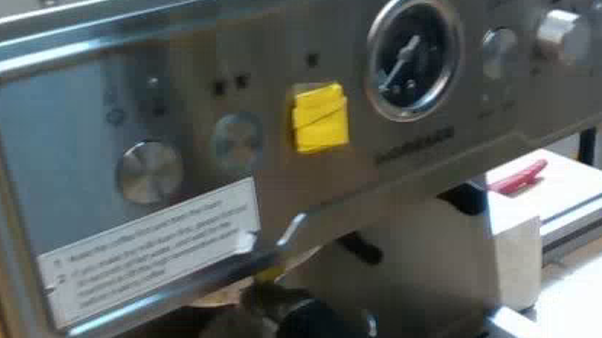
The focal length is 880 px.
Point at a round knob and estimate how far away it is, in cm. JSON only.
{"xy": [150, 171], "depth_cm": 25.2}
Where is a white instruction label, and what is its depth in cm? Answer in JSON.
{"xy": [134, 258], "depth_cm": 25.9}
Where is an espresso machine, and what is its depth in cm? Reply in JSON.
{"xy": [179, 89], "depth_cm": 24.9}
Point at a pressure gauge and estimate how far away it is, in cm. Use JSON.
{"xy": [415, 38], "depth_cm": 30.3}
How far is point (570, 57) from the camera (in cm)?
34.2
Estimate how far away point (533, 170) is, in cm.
84.7
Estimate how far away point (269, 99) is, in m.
0.27
